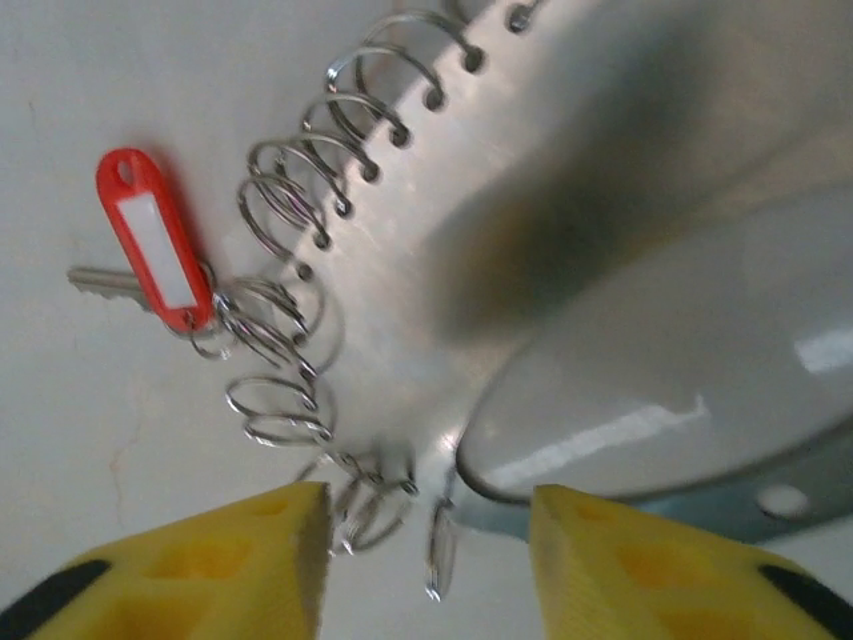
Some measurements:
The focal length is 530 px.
**Question:** Moving your eyes upward from the bottom of the picture, which do you hit first: the red key tag at (153, 240) or the grey rounded shell at (640, 387)?
A: the grey rounded shell B: the red key tag
**Answer:** A: the grey rounded shell

**Question:** Looking from the camera, on which side of the grey rounded shell at (640, 387) would you find the red key tag at (153, 240), left or right?
A: right B: left
**Answer:** B: left

**Question:** From the camera's viewpoint, should the grey rounded shell at (640, 387) be moved right or left to close the sideways gap to the red key tag at (153, 240)?
A: left B: right
**Answer:** A: left

